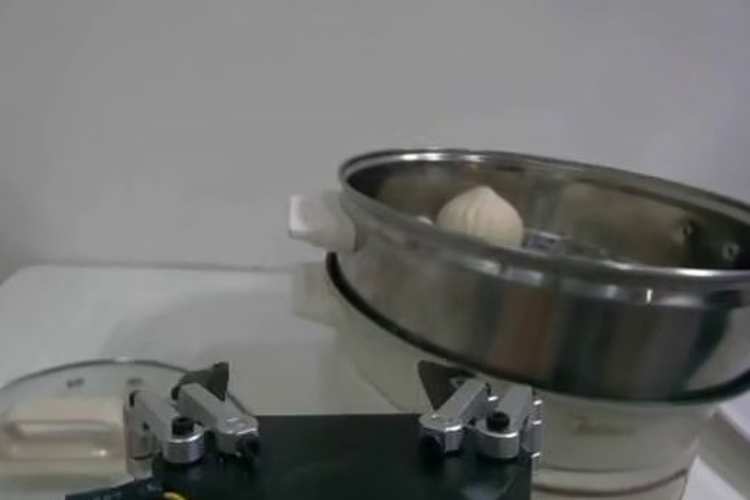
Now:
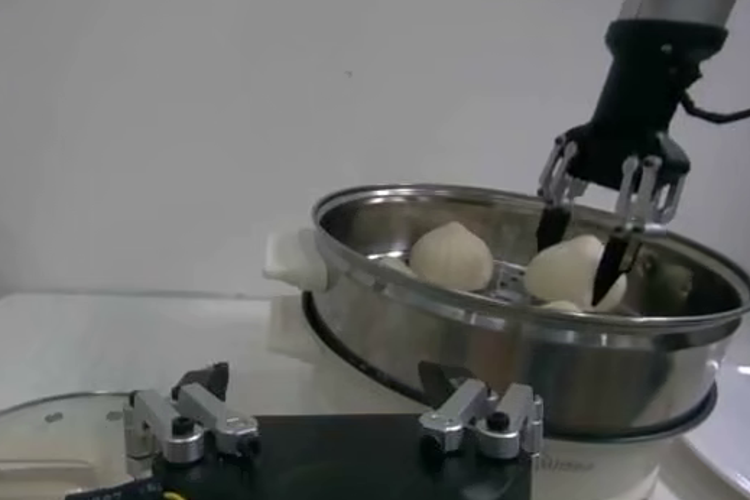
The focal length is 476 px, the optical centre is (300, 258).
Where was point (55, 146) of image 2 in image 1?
[71, 114]
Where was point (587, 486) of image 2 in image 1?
[625, 452]
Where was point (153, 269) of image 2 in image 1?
[171, 240]
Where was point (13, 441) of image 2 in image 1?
[36, 402]
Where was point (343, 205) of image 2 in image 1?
[368, 169]
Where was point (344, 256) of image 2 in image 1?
[374, 212]
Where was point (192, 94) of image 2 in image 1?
[210, 59]
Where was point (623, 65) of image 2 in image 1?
moved
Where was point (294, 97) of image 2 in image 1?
[313, 62]
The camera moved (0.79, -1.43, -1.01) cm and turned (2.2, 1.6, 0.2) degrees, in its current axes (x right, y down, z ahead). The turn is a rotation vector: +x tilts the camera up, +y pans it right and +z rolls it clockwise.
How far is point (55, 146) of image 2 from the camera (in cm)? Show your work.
In image 1: (71, 114)
Lens distortion: small
Without the rotation = (71, 114) rotated by (-2.2, -1.6, -0.2) degrees = (57, 133)
Parallax in y = 133 - 146 = -13 px
Pixels from centre = 133 - 258 = -125 px
Depth = (focal length * move down - pixels from centre * move ahead) / parallax = (476 * (-1.43) - (-125) * (-1.01)) / (-13) = (-680.68 - 126.25) / (-13) = -806.93 / (-13) = 62.1 cm
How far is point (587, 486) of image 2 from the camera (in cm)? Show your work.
In image 1: (625, 452)
Lens distortion: small
Without the rotation = (625, 452) rotated by (-2.2, -1.6, -0.2) degrees = (612, 469)
Parallax in x = 612 - 587 = 25 px
Pixels from centre = 612 - 300 = 312 px
Depth = (focal length * move right - pixels from centre * move ahead) / parallax = (476 * 0.79 - 312 * (-1.01)) / 25 = (376.04 - (-315.12)) / 25 = 691.16 / 25 = 27.6 cm
